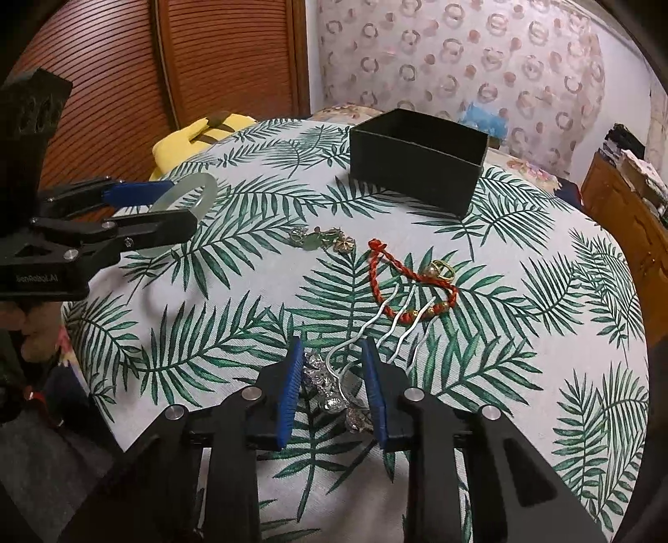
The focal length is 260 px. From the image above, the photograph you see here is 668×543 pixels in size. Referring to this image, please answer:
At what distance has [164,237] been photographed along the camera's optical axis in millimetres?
108

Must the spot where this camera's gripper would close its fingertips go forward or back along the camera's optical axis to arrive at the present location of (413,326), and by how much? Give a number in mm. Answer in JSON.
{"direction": "forward", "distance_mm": 23}

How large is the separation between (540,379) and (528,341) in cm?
2.9

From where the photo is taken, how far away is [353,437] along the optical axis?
0.114 m

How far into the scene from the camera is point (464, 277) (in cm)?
17.4

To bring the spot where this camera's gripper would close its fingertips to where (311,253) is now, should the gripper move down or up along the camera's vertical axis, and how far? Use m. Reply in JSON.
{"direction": "up", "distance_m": 0.058}

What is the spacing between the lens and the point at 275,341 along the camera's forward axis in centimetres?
15.0

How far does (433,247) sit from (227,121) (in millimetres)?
728

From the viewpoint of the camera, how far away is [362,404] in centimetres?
12.4

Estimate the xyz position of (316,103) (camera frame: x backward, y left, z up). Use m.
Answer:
(-1.963, 0.145, 1.644)

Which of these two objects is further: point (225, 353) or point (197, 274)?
point (197, 274)

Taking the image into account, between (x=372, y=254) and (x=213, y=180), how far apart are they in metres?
0.124

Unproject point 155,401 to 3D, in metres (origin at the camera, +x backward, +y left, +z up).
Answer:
(-0.122, 0.112, -0.076)

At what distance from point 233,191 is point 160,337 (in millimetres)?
176

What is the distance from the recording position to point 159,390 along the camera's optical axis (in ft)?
0.416

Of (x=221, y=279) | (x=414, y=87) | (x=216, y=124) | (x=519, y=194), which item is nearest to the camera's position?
(x=221, y=279)

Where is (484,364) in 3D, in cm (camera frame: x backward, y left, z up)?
(-13.2, -9.3, -5.1)

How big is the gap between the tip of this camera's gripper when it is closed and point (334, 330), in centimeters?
2.5

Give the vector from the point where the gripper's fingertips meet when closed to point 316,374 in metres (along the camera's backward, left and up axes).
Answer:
(-0.006, 0.010, -0.015)

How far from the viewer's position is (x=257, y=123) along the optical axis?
0.421 meters

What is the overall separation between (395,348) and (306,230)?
0.393ft

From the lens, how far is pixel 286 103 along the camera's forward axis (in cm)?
108.7

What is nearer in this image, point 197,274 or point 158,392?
point 158,392

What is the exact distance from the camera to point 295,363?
102mm

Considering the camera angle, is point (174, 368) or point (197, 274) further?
point (197, 274)

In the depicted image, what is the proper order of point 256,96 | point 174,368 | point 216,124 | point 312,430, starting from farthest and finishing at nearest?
point 256,96, point 216,124, point 174,368, point 312,430

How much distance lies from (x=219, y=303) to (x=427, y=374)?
0.143m
